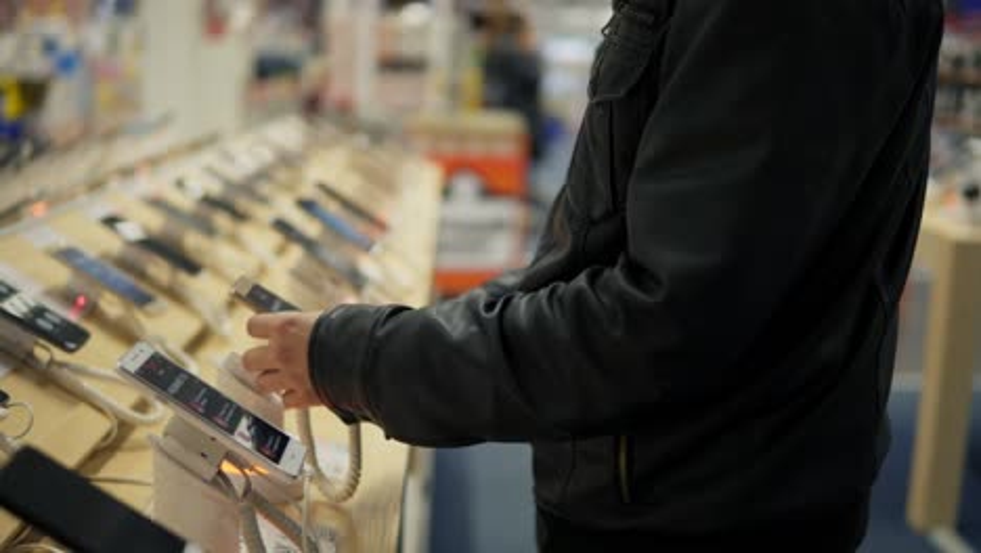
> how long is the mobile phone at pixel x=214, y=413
135 mm
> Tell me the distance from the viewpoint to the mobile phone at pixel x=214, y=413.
1083 mm
